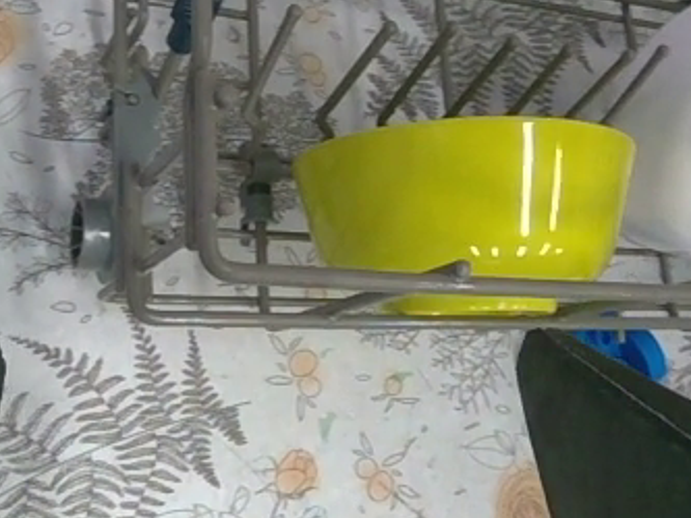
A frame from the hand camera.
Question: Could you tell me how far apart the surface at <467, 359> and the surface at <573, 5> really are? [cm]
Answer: 20.0 centimetres.

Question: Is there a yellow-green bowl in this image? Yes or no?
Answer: Yes.

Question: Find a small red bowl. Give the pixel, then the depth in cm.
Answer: Not in frame.

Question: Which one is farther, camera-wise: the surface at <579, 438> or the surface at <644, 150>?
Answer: The surface at <644, 150>.

